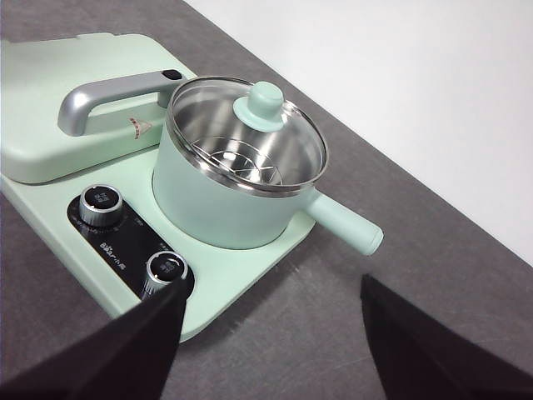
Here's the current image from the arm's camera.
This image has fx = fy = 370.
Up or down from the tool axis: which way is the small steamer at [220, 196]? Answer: down
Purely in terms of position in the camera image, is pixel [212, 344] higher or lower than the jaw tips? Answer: lower
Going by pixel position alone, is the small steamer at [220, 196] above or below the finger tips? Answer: above
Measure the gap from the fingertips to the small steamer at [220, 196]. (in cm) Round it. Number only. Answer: 20
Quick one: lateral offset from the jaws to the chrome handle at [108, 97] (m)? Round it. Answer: 0.15 to the left
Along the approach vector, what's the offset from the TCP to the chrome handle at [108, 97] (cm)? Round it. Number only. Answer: 24
